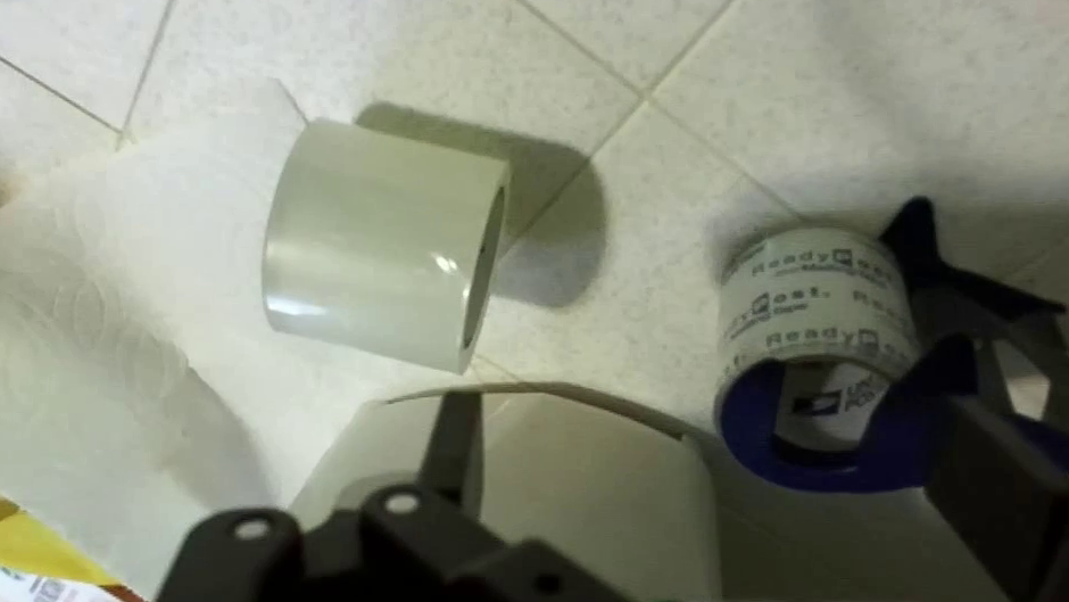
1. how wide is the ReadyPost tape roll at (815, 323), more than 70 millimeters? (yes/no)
no
